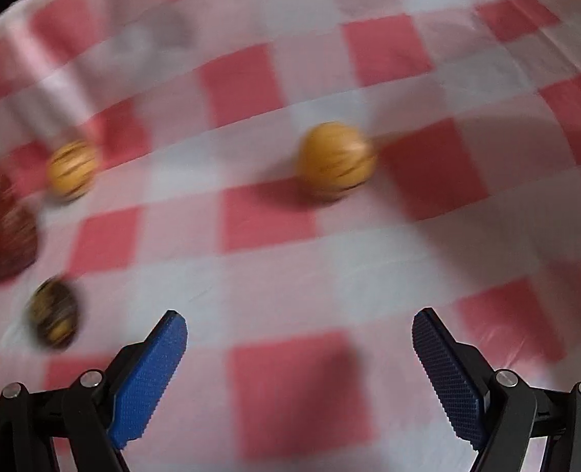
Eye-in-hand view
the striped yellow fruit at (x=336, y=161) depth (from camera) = 180 millimetres
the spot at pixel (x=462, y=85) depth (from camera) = 178 millimetres
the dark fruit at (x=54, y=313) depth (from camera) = 137 millimetres
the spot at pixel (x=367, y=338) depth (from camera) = 147 millimetres
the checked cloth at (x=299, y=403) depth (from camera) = 129 millimetres
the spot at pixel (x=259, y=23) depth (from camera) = 193 millimetres
